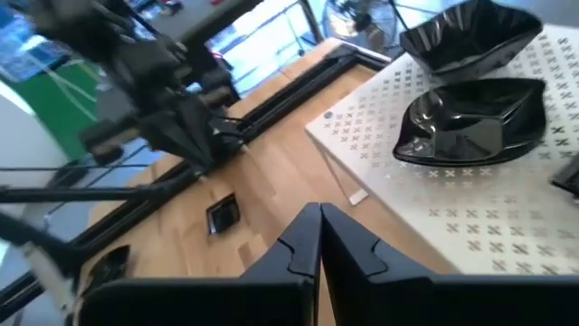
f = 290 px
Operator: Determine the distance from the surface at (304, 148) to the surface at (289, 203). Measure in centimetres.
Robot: The vector from the surface at (304, 148) to the surface at (289, 203) has a length of 12 cm.
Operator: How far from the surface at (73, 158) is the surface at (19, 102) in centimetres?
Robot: The estimated distance from the surface at (73, 158) to the surface at (19, 102) is 68 cm.
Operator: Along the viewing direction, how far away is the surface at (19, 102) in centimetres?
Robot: The camera is separated from the surface at (19, 102) by 273 cm.
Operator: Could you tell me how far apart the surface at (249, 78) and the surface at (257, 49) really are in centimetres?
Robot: The distance from the surface at (249, 78) to the surface at (257, 49) is 55 cm.
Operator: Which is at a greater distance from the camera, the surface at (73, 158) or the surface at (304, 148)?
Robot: Out of the surface at (73, 158) and the surface at (304, 148), the one further from the camera is the surface at (73, 158).
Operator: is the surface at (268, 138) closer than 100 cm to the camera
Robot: Yes.
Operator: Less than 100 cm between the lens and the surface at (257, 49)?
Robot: No.
